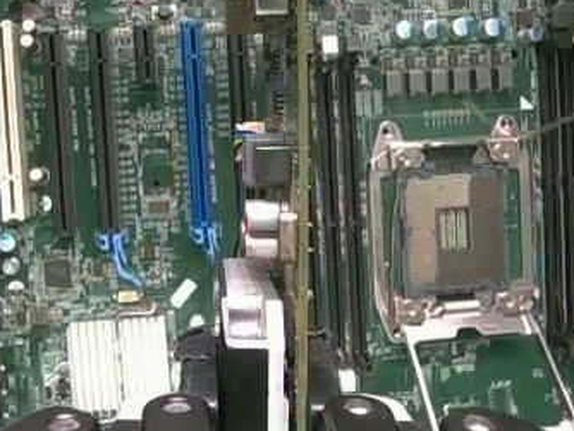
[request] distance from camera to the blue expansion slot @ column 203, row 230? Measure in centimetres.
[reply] 30.0 cm
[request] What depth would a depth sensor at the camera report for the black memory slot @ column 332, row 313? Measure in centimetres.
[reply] 31.0 cm
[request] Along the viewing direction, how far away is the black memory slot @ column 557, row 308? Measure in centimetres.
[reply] 31.5 cm
